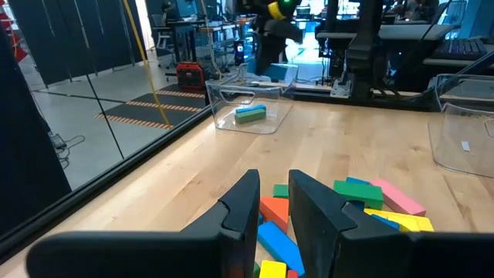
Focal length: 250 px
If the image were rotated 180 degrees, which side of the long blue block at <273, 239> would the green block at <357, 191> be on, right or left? left
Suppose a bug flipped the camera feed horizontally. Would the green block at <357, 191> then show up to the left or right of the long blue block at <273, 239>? left
